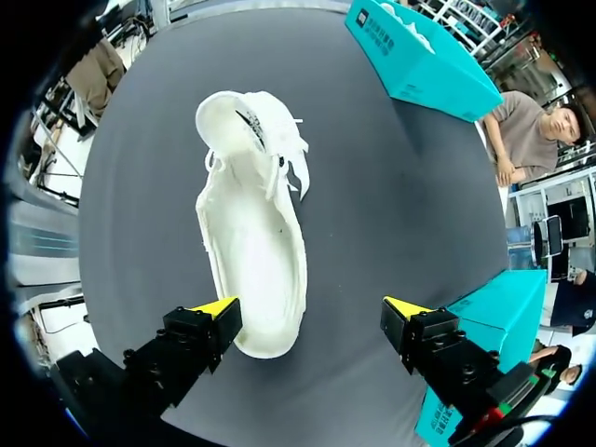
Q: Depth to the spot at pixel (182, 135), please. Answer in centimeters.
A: About 22.3 cm.
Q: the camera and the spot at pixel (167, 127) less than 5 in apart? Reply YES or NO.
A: NO
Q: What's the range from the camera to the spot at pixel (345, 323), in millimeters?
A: It's about 233 mm away.
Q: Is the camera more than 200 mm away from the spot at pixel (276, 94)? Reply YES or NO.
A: YES
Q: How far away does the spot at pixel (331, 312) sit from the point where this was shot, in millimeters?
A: Roughly 232 mm from the viewpoint.
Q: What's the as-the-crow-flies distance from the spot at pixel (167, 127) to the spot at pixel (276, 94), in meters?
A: About 0.188 m apart.
